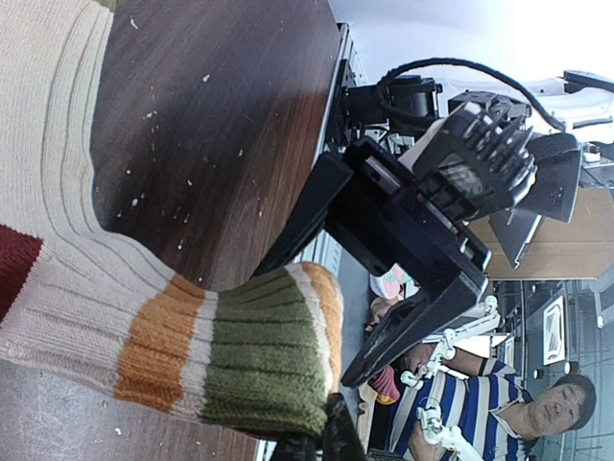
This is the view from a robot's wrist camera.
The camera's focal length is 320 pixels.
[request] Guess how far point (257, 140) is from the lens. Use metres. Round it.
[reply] ~0.26 m
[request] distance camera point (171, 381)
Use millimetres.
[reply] ~68 mm
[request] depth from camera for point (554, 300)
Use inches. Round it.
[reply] ~141 in
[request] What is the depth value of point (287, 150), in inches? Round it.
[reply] ~12 in
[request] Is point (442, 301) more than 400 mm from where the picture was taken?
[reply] no
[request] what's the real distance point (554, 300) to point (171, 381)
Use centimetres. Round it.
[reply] ~492 cm
